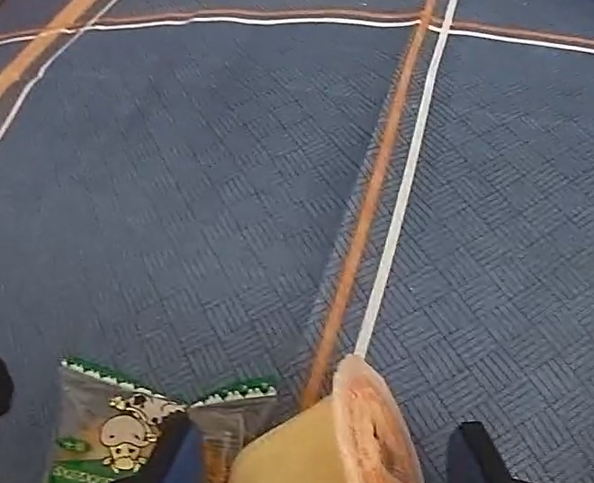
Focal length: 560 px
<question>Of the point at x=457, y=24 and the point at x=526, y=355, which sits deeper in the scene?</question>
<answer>point at x=457, y=24</answer>
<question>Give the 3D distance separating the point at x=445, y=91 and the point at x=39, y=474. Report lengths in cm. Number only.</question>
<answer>19.0</answer>
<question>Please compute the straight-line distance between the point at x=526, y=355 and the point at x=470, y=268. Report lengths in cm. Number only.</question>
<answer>3.1</answer>
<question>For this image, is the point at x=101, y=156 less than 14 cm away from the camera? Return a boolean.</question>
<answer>False</answer>
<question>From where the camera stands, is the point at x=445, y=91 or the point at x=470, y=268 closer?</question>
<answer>point at x=470, y=268</answer>
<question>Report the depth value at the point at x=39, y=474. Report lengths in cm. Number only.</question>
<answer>14.1</answer>
